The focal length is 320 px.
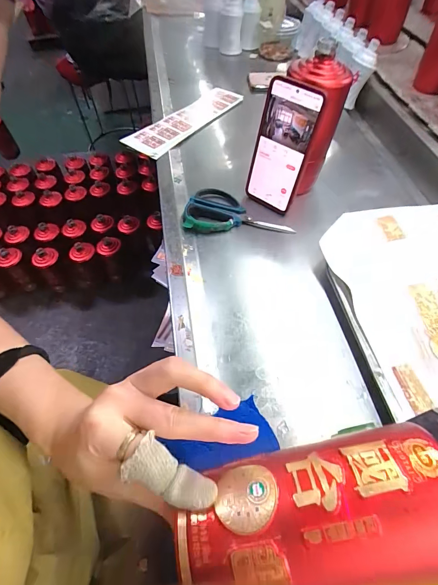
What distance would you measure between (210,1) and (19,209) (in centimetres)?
93.4

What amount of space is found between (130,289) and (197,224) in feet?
2.413

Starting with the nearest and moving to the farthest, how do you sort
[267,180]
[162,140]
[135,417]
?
[135,417] < [267,180] < [162,140]

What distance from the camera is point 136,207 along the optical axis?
1.180 metres

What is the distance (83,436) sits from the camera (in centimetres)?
20.4

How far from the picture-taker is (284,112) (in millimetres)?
422

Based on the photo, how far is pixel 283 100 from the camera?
0.417m

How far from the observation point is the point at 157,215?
1.065m

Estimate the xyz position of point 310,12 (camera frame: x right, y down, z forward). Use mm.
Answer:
(260, -795, 910)

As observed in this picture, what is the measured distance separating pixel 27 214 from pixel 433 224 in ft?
4.277

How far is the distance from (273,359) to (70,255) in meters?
0.739

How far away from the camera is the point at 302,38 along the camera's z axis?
910 mm

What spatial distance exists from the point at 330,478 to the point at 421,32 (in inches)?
56.17

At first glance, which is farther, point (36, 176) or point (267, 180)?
point (36, 176)

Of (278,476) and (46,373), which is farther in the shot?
(46,373)

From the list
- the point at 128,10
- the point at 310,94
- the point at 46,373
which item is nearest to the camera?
the point at 46,373

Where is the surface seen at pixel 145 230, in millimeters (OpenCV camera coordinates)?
(-277, -231, 1200)

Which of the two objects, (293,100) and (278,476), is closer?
(278,476)

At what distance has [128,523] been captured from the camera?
34.0cm

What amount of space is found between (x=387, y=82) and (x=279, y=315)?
23.36 inches

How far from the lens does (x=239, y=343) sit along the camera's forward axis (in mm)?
372

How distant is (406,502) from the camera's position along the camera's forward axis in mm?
172

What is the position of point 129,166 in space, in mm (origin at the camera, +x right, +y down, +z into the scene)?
(-360, -507, 1292)
